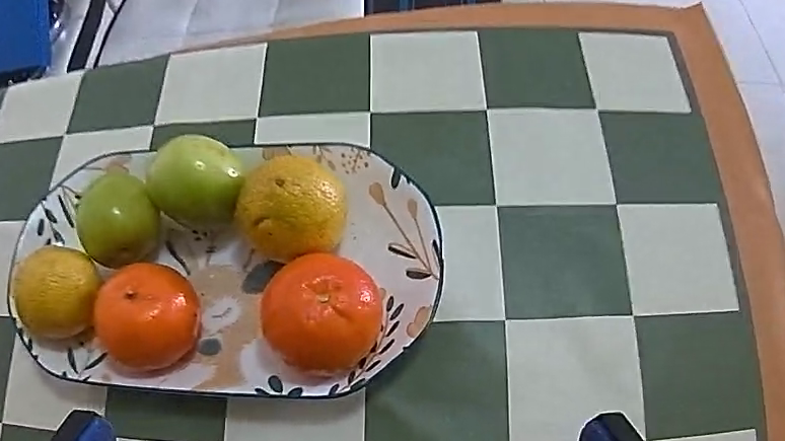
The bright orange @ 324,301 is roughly 62 millimetres across.
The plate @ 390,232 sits 374 millimetres from the camera.
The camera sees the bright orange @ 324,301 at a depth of 312 millimetres.
